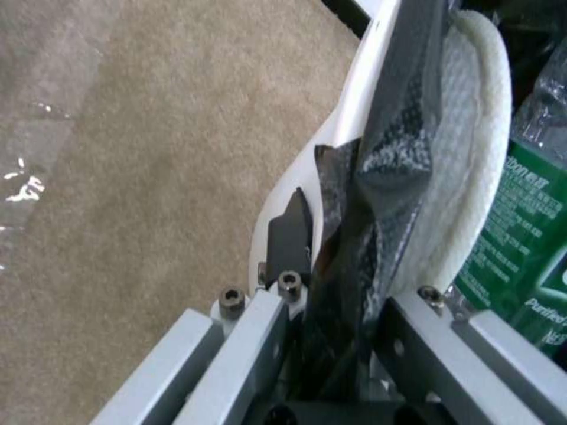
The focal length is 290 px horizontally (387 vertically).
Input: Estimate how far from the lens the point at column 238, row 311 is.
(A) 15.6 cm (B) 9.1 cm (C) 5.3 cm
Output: (B) 9.1 cm
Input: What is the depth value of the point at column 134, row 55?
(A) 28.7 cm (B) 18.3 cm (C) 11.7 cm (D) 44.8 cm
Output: (D) 44.8 cm
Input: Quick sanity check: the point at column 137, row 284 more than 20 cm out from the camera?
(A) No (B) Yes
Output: (B) Yes
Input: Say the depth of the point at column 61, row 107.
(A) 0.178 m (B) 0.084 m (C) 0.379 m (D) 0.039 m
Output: (C) 0.379 m
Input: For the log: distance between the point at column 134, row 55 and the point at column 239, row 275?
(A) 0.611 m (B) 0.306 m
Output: (B) 0.306 m
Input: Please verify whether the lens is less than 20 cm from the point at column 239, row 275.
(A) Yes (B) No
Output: (B) No
